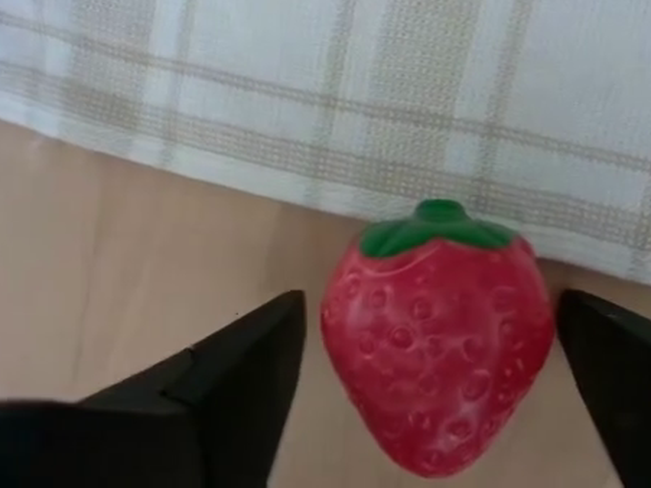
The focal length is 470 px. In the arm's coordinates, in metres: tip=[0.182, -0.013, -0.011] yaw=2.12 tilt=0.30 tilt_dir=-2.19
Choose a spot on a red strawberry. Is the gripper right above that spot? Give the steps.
Red strawberry: at (439, 319)
Spot straight below the gripper: (424, 314)
Gap right in the picture ≈ 0.003 m
Gap up in the picture ≈ 0.009 m
Picture right, in the arm's axes = (cos(yaw), sin(yaw)) = (cos(2.12), sin(2.12)) = (-0.522, 0.853)
Picture up, in the arm's axes = (-sin(yaw), cos(yaw)) = (-0.853, -0.522)
Move = gap right × picture right + gap up × picture up = 0.003 × (-0.522, 0.853) + 0.009 × (-0.853, -0.522) = (-0.009, -0.002) m
New position = tip + move = (0.182, -0.013) + (-0.009, -0.002) = (0.173, -0.015) m
Distance to move = √((-0.009)² + (-0.002)²) = 0.009 m
Lined up (within 0.02 m)? 0.009 < 0.02, so yes
